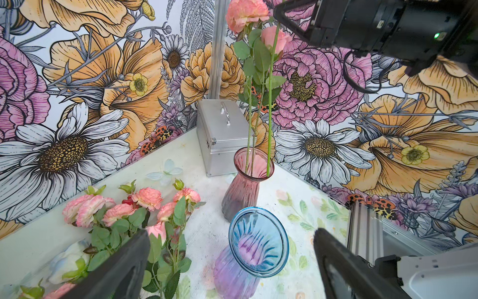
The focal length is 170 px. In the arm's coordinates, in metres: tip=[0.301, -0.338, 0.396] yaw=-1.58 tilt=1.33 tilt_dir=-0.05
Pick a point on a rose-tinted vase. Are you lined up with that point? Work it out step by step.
Rose-tinted vase: pixel (241, 194)
Where the gripper would land, going straight down: below the picture
Error right in the picture: about 0.068 m
Error up in the picture: about 0.211 m
Picture right, in the arm's axes = (cos(yaw), sin(yaw)) = (cos(-1.58), sin(-1.58)) = (-0.009, -1.000)
Picture up, in the arm's axes = (-sin(yaw), cos(yaw)) = (1.000, -0.009)
Move = error right * picture right + error up * picture up = 0.068 * (-0.009, -1.000) + 0.211 * (1.000, -0.009) = (0.210, -0.070) m
New position = tip + move = (0.301, -0.338) + (0.210, -0.070) = (0.511, -0.408) m
Length of the move = sqrt(0.210^2 + (-0.070)^2) = 0.221 m
Lined up (within 0.02 m)? 0.221 >= 0.02, so no
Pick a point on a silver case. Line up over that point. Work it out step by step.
Silver case: pixel (221, 137)
Where the gripper would land, going straight down: below the picture
Error right in the picture: about 0.002 m
Error up in the picture: about 0.373 m
Picture right, in the arm's axes = (cos(yaw), sin(yaw)) = (cos(-1.58), sin(-1.58)) = (-0.009, -1.000)
Picture up, in the arm's axes = (-sin(yaw), cos(yaw)) = (1.000, -0.009)
Move = error right * picture right + error up * picture up = 0.002 * (-0.009, -1.000) + 0.373 * (1.000, -0.009) = (0.373, -0.005) m
New position = tip + move = (0.301, -0.338) + (0.373, -0.005) = (0.674, -0.343) m
Length of the move = sqrt(0.373^2 + (-0.005)^2) = 0.373 m
Already lined up (within 0.02 m)? 0.373 >= 0.02, so no
